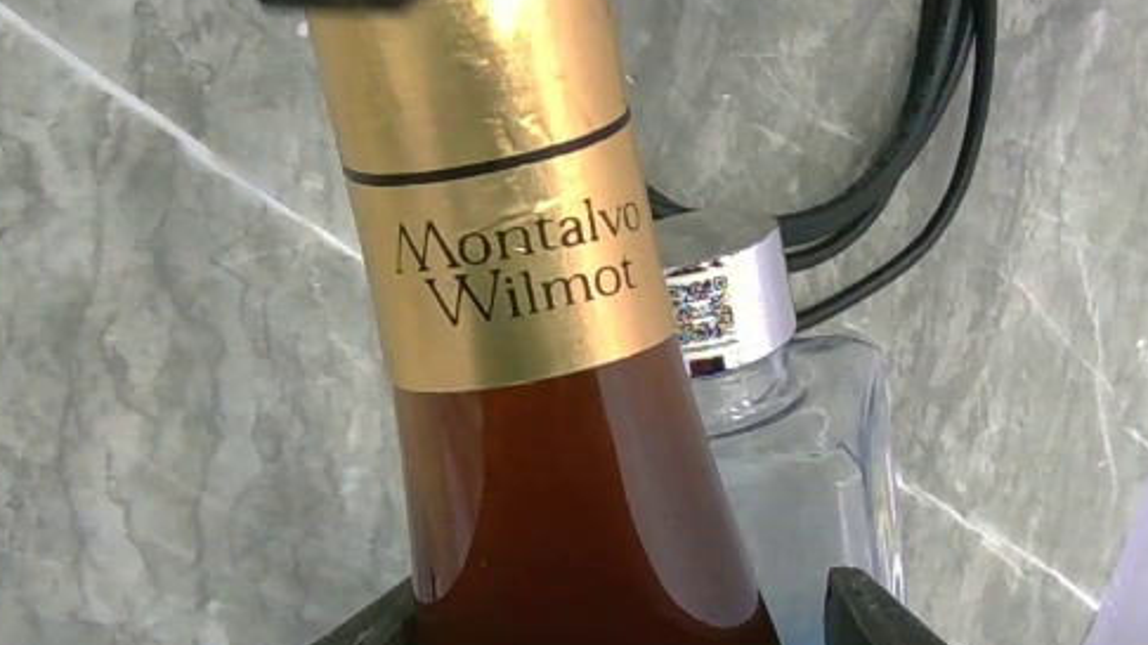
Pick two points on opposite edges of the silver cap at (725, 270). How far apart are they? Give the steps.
Physical span ≈ 3.0 cm
Edge pixels: (712, 208), (746, 365)
Span in the image = √((746 − 712)² + (365 − 208)²) = 161 px
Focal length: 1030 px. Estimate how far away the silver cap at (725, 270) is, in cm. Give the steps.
Distance = focal length × physical span ÷ span in the image = 1030 × 3.0 ÷ 161 = 19.2 cm
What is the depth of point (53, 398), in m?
0.20
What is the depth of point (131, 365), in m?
0.21
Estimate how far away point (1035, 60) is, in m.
0.32
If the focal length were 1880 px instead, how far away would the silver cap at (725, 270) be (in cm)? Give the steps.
Distance = focal length × physical span ÷ span in the image = 1880 × 3.0 ÷ 161 = 35.0 cm
